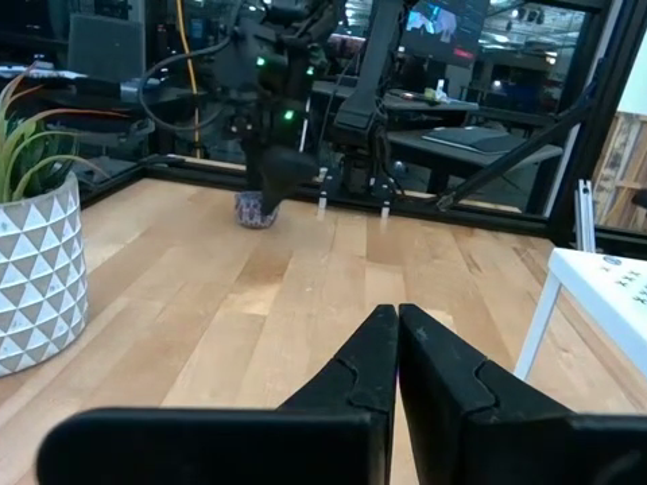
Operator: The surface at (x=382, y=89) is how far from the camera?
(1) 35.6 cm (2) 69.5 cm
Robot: 2
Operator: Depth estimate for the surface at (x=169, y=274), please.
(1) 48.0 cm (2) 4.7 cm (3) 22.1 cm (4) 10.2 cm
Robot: 1
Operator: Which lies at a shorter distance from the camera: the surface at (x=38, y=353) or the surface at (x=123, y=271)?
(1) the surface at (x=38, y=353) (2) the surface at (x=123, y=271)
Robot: 1
